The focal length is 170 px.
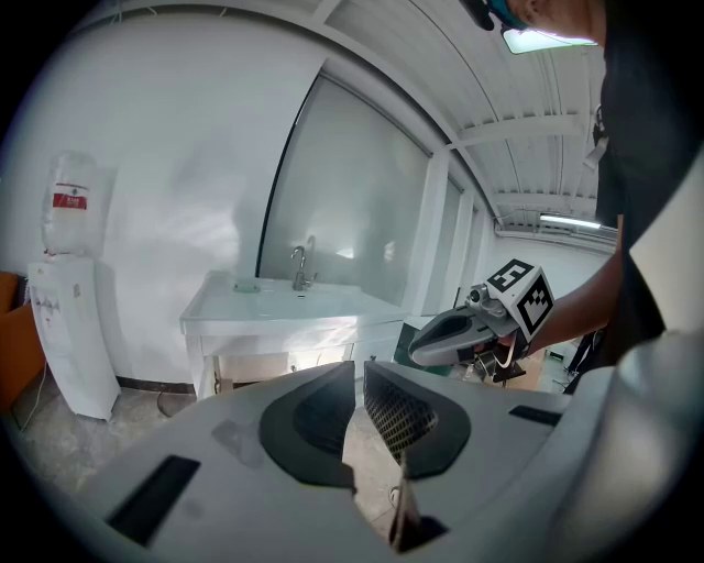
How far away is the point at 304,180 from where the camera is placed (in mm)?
1025

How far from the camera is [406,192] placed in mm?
1620

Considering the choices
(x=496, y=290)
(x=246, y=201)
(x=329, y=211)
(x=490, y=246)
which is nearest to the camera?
(x=496, y=290)

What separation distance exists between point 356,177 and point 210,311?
53.15 inches

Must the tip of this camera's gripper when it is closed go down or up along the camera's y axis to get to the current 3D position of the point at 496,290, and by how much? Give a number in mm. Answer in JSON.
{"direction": "up", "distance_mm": 41}

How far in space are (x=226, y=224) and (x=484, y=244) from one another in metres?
4.04

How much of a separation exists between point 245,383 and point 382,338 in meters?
0.91

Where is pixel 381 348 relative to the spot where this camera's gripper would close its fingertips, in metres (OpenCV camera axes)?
(0.134, 0.310, 0.746)

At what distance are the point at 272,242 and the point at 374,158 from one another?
115.9 cm

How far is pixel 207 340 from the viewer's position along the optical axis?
0.39 meters

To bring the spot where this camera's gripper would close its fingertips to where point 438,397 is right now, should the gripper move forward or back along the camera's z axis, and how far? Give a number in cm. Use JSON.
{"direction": "back", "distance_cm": 5.6}

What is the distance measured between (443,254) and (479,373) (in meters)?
1.70

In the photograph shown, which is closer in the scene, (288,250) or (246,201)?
(246,201)

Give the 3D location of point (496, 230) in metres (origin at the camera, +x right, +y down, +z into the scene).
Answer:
(3.580, -1.284, 3.357)

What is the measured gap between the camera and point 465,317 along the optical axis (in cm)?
20.7

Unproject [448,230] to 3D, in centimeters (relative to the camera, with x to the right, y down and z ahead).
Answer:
(141.2, -76.9, 226.8)

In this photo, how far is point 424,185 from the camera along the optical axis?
177.9cm

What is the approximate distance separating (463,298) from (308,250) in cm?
310.6

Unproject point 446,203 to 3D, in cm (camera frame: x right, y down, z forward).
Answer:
(133.3, -113.1, 213.0)

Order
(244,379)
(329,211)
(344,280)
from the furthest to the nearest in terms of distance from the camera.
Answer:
(344,280) → (329,211) → (244,379)

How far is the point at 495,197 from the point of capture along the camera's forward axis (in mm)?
2428

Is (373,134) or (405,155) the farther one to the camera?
(405,155)

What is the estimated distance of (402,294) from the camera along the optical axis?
1.89 meters

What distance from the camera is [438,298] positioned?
2413 mm

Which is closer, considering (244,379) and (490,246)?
(244,379)

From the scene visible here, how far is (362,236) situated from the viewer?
139.6 cm

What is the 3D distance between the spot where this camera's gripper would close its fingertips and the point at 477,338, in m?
0.15
